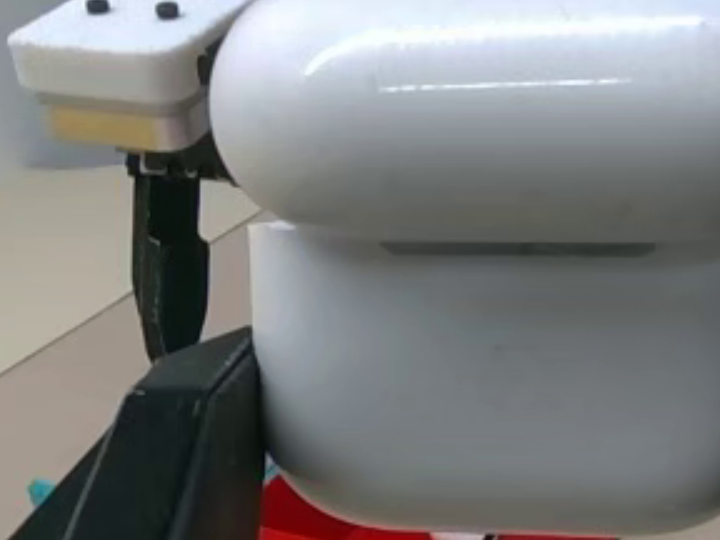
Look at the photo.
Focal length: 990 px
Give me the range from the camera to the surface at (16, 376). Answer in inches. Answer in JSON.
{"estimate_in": 17.8}
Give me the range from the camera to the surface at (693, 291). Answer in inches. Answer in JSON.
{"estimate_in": 3.3}
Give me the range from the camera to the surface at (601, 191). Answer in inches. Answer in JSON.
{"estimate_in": 3.0}
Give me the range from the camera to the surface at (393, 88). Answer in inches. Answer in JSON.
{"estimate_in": 3.0}
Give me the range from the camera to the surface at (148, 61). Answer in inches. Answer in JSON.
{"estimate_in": 8.2}
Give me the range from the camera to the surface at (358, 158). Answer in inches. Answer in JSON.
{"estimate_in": 3.0}
